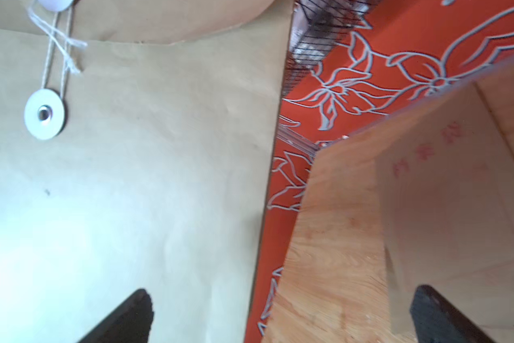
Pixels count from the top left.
distance, fingertips to the brown paper file bag @ (42, 227)	6.6 in.
the white disc @ (45, 108) depth along approach from the fingertips	4.1 in.
the white disc @ (45, 108) left or right of hand	Left.
